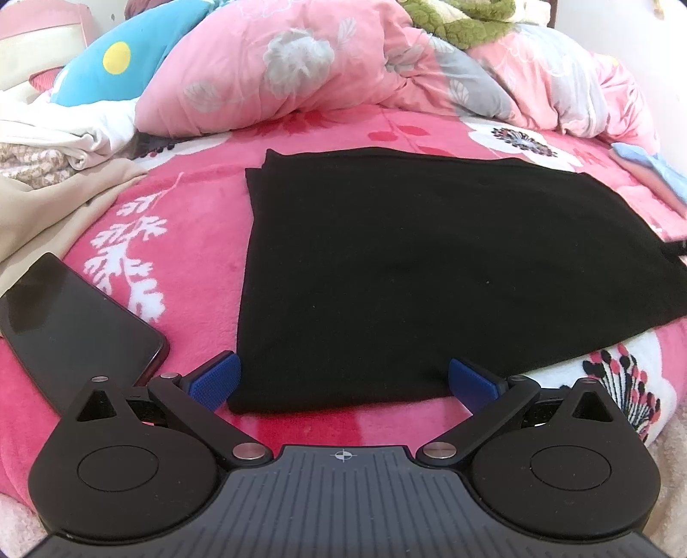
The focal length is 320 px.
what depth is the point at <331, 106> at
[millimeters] 440 millimeters.
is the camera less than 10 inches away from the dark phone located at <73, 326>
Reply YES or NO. YES.
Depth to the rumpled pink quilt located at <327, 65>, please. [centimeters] 35.1 centimeters.
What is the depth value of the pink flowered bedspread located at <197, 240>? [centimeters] 21.0 centimeters.
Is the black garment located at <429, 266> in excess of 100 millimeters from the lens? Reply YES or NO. YES.
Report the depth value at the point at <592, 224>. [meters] 0.250 meters.
